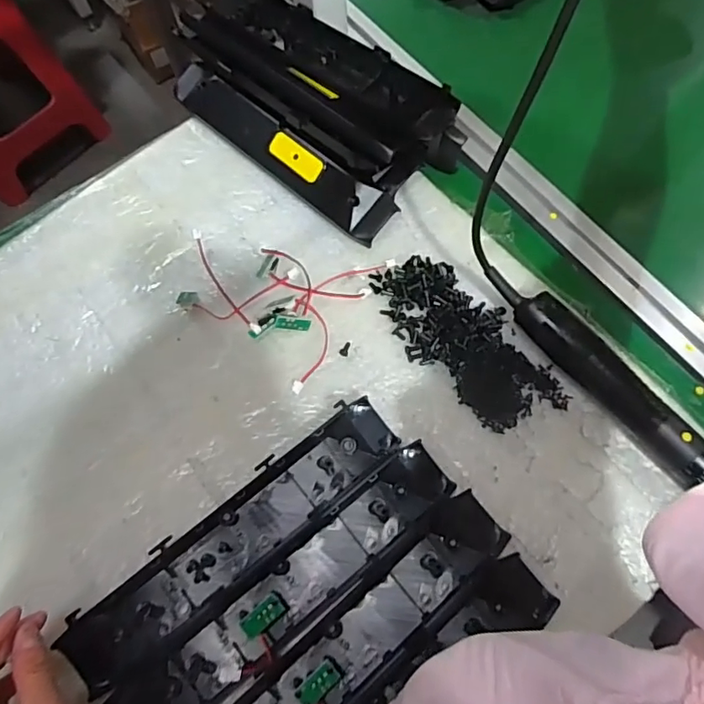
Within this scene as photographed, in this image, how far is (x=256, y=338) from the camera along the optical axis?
1.541ft

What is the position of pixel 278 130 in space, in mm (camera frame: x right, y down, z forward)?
(-70, -211, 519)

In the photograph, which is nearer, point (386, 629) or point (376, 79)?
point (386, 629)

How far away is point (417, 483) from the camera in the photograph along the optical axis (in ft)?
1.380

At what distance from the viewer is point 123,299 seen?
493mm

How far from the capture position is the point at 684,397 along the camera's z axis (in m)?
0.452

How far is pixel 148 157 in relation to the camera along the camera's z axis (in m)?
0.557

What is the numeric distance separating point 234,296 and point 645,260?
38.4cm

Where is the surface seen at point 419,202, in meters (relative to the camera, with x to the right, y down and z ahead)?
(0.065, -0.144, 0.523)

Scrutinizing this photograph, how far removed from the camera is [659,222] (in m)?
0.525

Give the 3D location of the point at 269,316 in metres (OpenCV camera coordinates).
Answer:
(-0.072, -0.031, 0.473)

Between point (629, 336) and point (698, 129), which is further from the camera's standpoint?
point (698, 129)

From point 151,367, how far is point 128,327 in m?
0.047

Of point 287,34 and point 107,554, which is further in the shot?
point 287,34

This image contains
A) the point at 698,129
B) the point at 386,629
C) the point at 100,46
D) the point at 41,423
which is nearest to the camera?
the point at 386,629

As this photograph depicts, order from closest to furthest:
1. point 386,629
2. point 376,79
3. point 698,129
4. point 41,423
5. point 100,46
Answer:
point 386,629
point 41,423
point 376,79
point 698,129
point 100,46

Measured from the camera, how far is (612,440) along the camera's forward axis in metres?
0.438

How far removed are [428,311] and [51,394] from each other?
32.8cm

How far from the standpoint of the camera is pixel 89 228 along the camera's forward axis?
1.738 ft

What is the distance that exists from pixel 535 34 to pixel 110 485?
63.3 cm

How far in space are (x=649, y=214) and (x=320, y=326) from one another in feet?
1.108

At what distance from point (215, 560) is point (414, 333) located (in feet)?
0.792

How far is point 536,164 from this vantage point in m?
0.557
